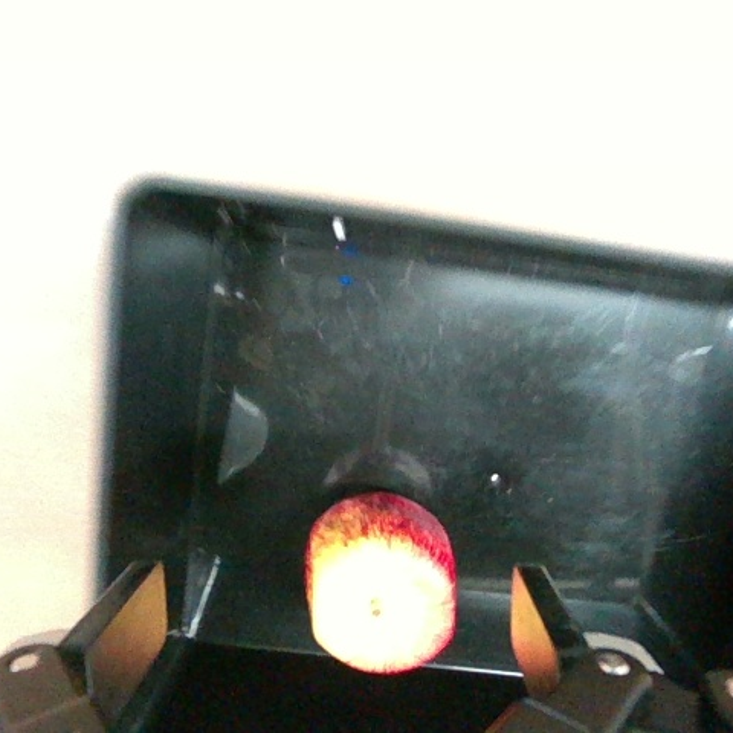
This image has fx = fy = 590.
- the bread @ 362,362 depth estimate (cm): Not in frame
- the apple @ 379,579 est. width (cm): 6
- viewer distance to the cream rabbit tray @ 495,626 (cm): No cream rabbit tray in this image
